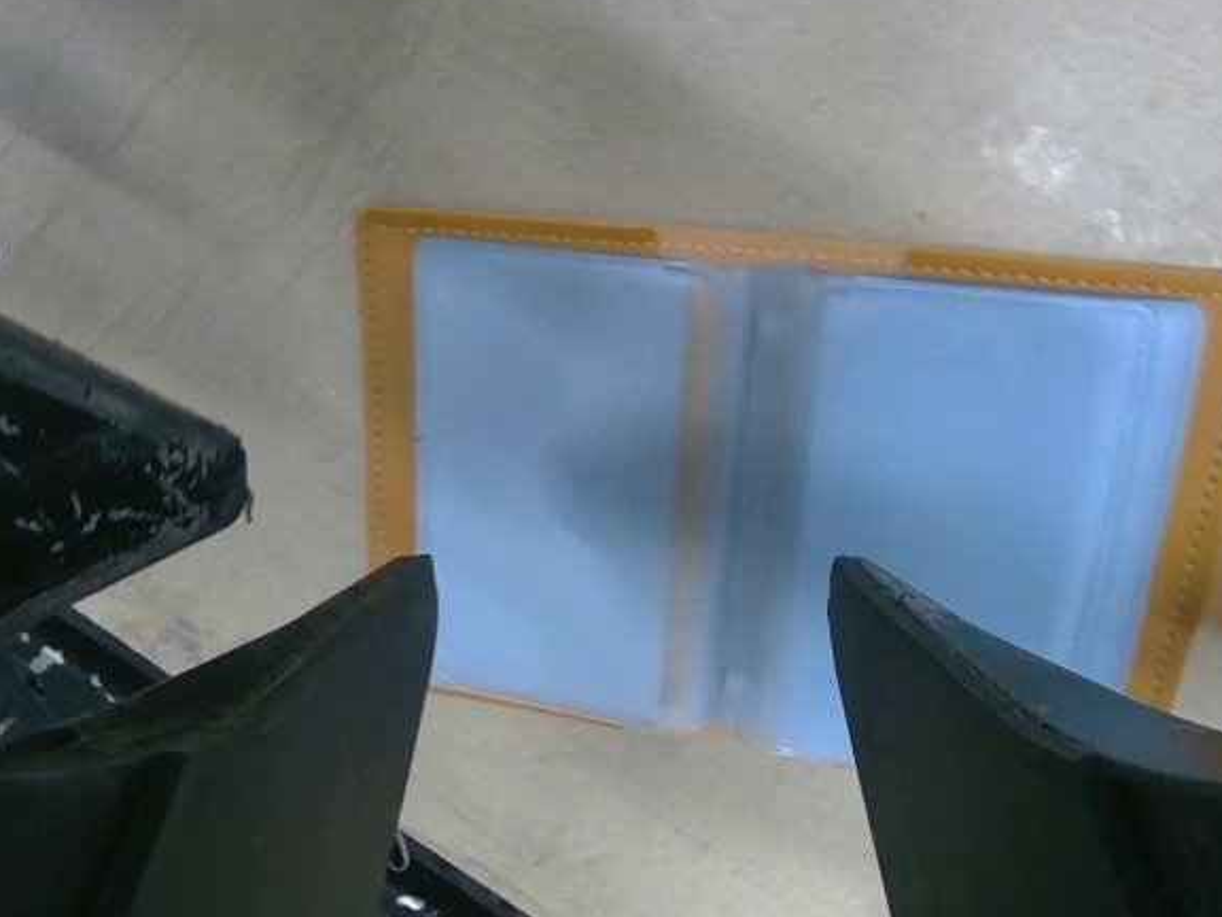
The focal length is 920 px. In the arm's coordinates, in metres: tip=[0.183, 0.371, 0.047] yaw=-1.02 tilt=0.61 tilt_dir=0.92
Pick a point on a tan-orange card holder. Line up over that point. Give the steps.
Tan-orange card holder: at (688, 410)
Spot straight below the gripper: (664, 531)
Gap right in the image ≈ 0.004 m
Gap up in the image ≈ 0.023 m
Image right, in the arm's axes = (cos(yaw), sin(yaw)) = (cos(-1.02), sin(-1.02)) = (0.523, -0.852)
Image up, in the arm's axes = (-sin(yaw), cos(yaw)) = (0.852, 0.523)
Move = gap right · image right + gap up · image up = 0.004 · (0.523, -0.852) + 0.023 · (0.852, 0.523) = (0.022, 0.009) m
Target = tip + move = (0.183, 0.371) + (0.022, 0.009) = (0.205, 0.380) m
Length of the move = √(0.022² + 0.009²) = 0.024 m
Lined up before moving (within 0.02 m)? 0.024 ≥ 0.02, so no
